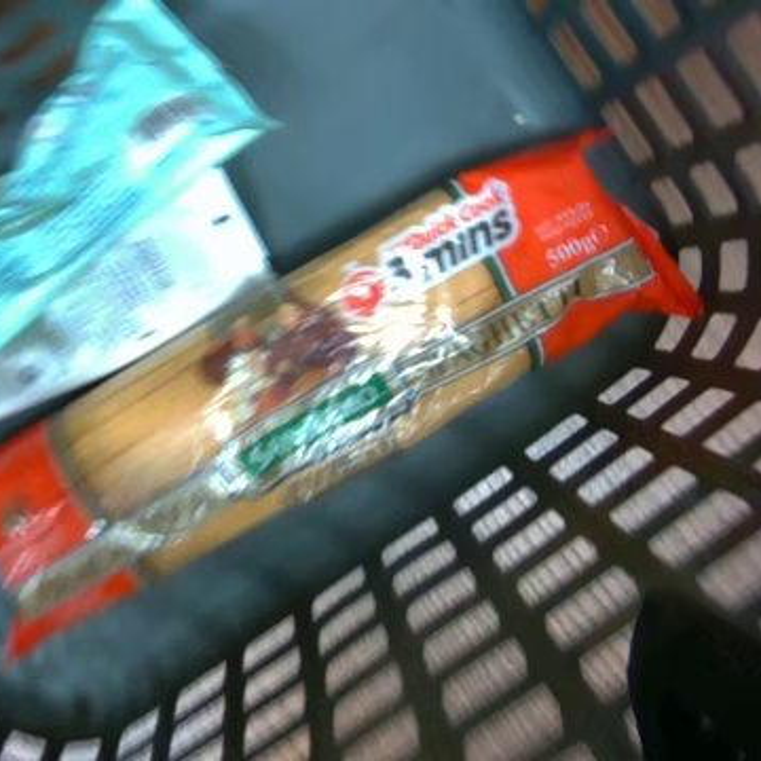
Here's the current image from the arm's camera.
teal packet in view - yes
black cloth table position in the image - can't see any black cloth table
